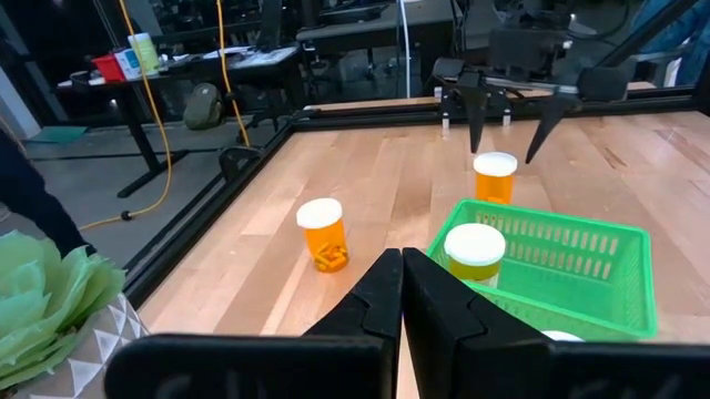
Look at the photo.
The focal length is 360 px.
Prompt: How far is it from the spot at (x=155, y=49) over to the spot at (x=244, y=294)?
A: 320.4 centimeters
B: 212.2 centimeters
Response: B

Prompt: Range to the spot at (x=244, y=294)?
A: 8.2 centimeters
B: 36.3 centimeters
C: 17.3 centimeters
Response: B

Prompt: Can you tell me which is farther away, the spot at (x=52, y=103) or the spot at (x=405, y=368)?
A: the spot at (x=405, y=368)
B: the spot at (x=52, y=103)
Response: B

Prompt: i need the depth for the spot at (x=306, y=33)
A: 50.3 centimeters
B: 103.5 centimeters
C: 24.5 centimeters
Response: B

